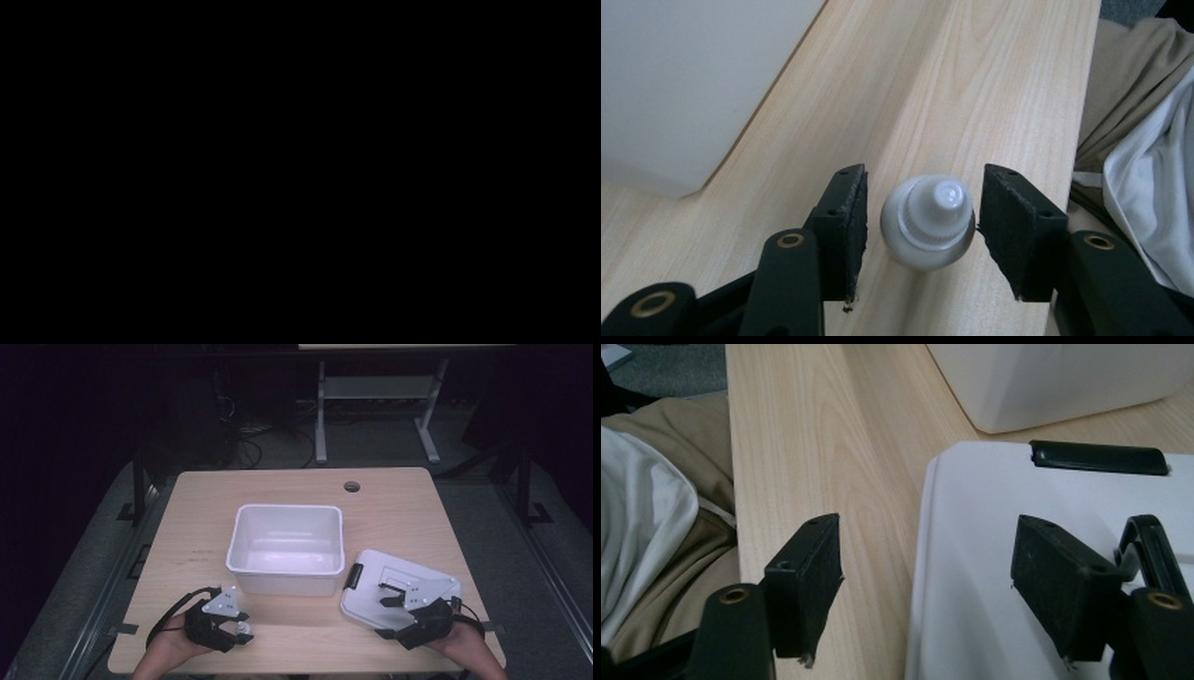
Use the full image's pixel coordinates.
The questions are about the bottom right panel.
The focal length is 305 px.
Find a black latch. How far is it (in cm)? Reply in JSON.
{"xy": [1098, 457], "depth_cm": 15.8}
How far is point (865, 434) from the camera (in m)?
0.208
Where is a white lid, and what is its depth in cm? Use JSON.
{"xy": [993, 575], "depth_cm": 13.0}
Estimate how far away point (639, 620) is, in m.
0.216
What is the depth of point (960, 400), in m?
0.212
